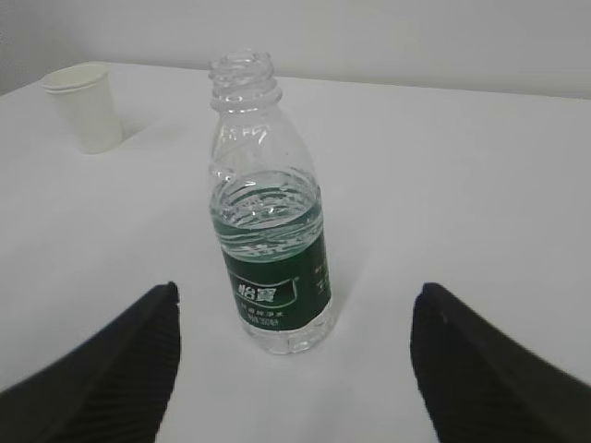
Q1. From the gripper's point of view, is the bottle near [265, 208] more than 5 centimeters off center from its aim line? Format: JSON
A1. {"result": false}

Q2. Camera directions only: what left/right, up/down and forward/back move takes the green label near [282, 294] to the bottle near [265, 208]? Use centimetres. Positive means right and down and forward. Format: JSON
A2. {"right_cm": -0.7, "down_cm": -4.7, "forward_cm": -2.4}

